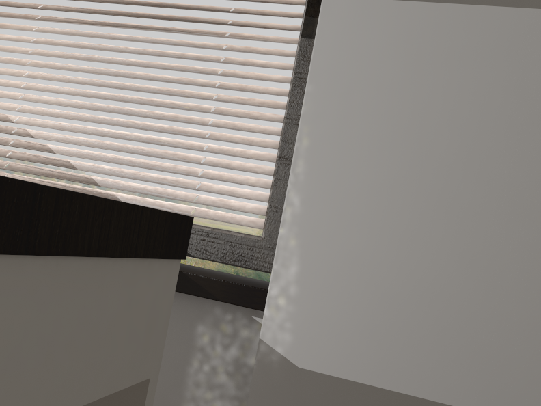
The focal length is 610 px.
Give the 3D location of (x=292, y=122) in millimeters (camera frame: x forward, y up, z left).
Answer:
(1535, 205, -56)

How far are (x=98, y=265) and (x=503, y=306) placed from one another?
832 mm

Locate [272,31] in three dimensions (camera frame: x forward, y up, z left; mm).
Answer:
(12450, 3518, -47)

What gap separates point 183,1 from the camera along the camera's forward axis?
11.2m

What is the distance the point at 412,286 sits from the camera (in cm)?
117

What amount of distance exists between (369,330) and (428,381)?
5.5 inches

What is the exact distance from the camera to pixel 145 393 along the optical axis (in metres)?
0.71

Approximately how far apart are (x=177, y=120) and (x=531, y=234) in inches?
37.0

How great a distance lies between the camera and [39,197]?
44 centimetres

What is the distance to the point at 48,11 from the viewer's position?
9.83m

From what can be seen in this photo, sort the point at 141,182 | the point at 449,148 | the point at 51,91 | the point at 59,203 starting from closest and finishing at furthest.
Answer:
the point at 59,203 < the point at 449,148 < the point at 51,91 < the point at 141,182

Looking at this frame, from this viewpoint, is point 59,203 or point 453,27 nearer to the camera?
point 59,203

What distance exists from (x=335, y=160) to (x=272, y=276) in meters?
0.27

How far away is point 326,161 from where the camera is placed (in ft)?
4.04

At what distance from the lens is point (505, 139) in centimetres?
115

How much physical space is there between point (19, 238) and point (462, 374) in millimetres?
929

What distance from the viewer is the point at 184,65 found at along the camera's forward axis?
5.50 feet

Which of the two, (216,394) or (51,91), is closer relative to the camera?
(216,394)

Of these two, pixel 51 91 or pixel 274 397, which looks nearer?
pixel 274 397

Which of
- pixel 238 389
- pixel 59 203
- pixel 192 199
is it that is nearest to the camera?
pixel 59 203

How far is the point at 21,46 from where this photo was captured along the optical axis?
9.62 m

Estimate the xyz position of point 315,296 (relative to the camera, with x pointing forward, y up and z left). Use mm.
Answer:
(1210, -187, -89)

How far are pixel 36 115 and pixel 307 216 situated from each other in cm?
956
